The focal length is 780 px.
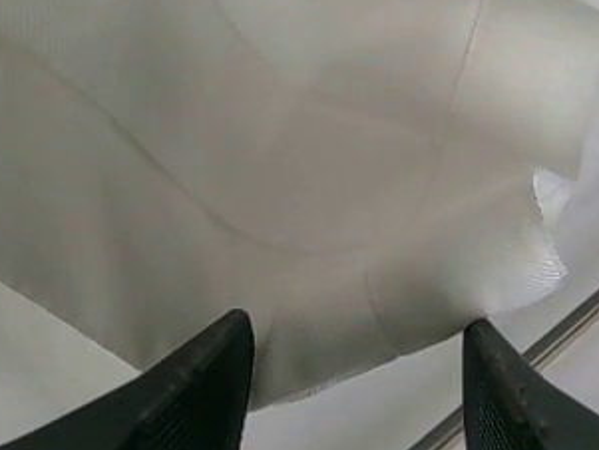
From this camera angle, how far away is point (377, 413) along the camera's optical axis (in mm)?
341

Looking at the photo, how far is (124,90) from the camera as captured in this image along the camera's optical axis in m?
0.207

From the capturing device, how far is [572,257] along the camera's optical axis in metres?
0.380

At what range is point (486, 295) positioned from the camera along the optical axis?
0.479 feet

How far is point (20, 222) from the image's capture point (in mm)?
207

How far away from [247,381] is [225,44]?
10.6cm

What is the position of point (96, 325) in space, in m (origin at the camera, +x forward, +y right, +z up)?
(0.225, -0.056, -0.028)

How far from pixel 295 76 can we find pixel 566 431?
0.160 meters

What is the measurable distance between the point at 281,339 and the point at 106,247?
80 millimetres

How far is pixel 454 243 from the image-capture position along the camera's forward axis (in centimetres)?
14.8

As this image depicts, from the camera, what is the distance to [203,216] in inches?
8.88

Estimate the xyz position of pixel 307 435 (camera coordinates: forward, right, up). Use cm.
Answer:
(31.9, 0.4, -8.6)

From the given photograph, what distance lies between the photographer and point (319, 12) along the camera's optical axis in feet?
0.739

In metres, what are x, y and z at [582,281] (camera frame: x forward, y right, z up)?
(0.398, 0.149, -0.030)

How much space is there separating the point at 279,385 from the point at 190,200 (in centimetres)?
8.2

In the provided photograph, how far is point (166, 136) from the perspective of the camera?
218mm

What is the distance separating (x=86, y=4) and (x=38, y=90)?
23 millimetres
